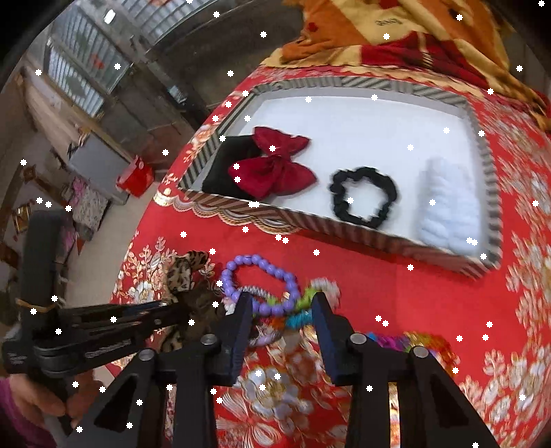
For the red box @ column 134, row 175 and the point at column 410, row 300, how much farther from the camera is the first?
1.70 metres
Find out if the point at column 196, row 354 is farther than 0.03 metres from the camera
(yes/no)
yes
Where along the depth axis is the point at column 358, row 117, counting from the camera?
0.22 metres
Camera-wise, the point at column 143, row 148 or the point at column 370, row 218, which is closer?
the point at column 370, row 218
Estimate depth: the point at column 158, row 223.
0.28 metres
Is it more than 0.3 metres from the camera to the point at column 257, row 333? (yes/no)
no
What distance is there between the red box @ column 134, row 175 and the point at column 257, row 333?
2.41 metres
